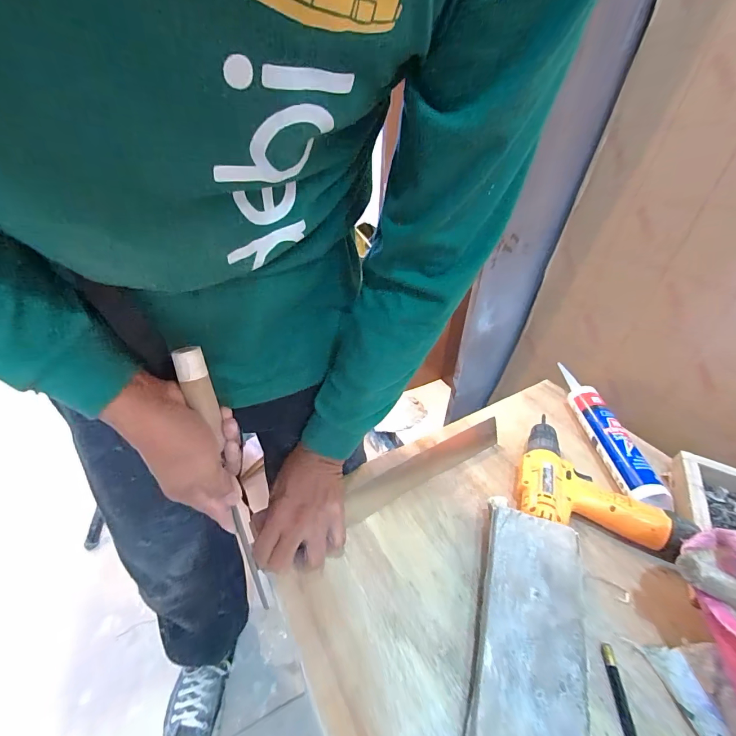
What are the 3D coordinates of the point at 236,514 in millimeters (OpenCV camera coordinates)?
(-140, 156, 384)

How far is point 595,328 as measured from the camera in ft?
2.390

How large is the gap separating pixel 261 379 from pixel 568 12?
0.362 metres

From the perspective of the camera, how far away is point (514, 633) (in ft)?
1.122

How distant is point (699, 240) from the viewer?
1.782ft

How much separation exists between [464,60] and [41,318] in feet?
1.059

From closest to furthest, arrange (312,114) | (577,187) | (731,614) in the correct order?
(312,114), (731,614), (577,187)

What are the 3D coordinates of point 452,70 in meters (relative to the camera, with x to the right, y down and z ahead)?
(0.046, -0.163, 0.197)

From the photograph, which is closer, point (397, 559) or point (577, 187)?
point (397, 559)

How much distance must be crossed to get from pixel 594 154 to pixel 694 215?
20.7 centimetres

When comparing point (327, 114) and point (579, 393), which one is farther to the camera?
point (579, 393)

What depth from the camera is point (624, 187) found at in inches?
23.83

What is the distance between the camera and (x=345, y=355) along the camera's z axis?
0.392 m

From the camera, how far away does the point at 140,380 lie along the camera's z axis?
0.303 metres

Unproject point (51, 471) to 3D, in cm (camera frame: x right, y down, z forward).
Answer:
(-123.4, 40.3, 140.1)

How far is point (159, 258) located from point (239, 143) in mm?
106

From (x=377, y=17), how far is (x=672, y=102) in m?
0.639

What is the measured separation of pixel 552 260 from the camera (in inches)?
29.96

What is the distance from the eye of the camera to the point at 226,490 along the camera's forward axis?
35.8 cm

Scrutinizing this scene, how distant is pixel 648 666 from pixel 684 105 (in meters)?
0.723

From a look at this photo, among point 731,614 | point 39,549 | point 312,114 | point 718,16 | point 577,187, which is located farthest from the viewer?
point 39,549

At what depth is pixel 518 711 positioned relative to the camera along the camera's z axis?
30.2 cm

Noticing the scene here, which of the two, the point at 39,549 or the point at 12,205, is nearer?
the point at 12,205
